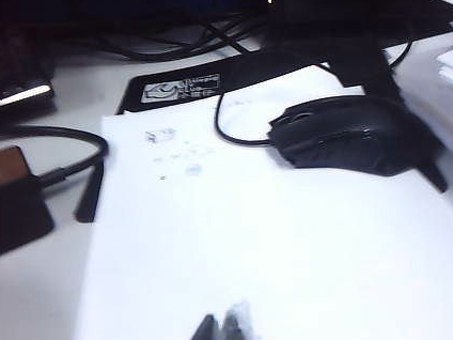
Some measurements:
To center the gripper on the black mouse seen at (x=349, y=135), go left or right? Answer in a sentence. In this image, the black mouse seen at (x=349, y=135) sits on the gripper's right.
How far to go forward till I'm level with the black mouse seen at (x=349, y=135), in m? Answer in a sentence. In the pointing direction, the distance still to close between the jaws and the black mouse seen at (x=349, y=135) is 0.230 m.
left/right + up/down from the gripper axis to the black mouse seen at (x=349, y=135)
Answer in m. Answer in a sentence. Aligning the claw with the black mouse seen at (x=349, y=135) in the gripper frame takes 0.064 m to the right and 0.101 m down.
